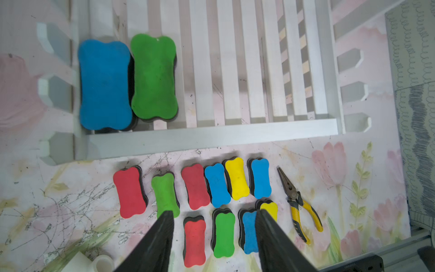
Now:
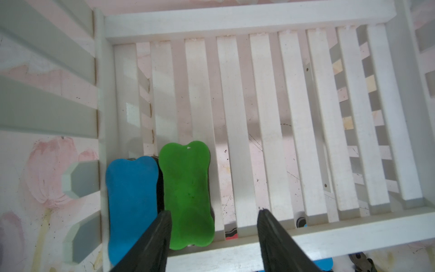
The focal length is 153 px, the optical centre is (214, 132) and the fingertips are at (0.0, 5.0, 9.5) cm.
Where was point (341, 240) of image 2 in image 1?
[273, 131]
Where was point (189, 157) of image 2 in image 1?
[158, 47]
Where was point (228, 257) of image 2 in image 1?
[188, 134]
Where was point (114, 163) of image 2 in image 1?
[87, 42]
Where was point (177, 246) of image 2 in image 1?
[144, 115]
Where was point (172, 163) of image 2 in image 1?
[142, 50]
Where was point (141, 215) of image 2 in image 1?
[112, 88]
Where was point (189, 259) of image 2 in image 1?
[157, 133]
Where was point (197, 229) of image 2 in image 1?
[162, 104]
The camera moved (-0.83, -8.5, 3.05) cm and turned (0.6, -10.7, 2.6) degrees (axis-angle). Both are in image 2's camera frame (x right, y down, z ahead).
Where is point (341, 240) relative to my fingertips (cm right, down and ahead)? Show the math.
Same point in image 1: (273, 131)
Lens distortion: small
With the camera's turn undone = (273, 131) rotated by (-0.6, 10.7, -2.6) degrees = (309, 129)
Disparity in y = 129 − 240 = -111 px
Pixels from centre = 129 − 132 = -3 px
Depth = (focal length × move down − pixels from centre × move ahead) ÷ disparity = (153 × (-8.5) − (-3) × 3.05) ÷ (-111) = (-1300.5 − (-9.15)) ÷ (-111) = -1291.35 ÷ (-111) = 11.6 cm
Right of the camera ≈ 9.7 cm
Down from the camera ≈ 7.7 cm
Offset = (right, down, depth) − fingertips = (9.7, 7.7, 11.6) − (0.0, 5.0, 9.5) = (9.7, 2.7, 2.1) cm
Between the fingers? no
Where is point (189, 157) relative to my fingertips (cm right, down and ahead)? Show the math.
Same point in image 1: (158, 47)
Lens distortion: small, but non-square pixels can throw off triangulation
Depth ≈ 11.4 cm
Right of the camera ≈ -1.9 cm
Down from the camera ≈ 1.7 cm
Offset = (right, down, depth) − fingertips = (-1.9, 1.7, 11.4) − (0.0, 5.0, 9.5) = (-1.9, -3.3, 1.9) cm
Between the fingers? no
